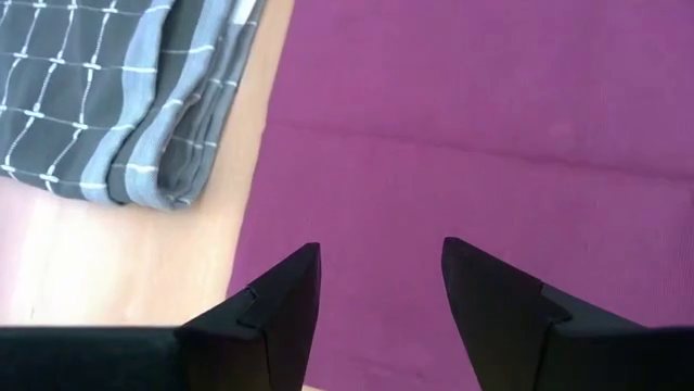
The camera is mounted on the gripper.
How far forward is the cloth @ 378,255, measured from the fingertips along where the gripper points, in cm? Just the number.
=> 4.1
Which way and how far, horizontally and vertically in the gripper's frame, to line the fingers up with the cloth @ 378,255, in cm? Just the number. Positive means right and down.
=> (0.3, 2.1)
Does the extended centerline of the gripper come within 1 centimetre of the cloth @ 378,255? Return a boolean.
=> false
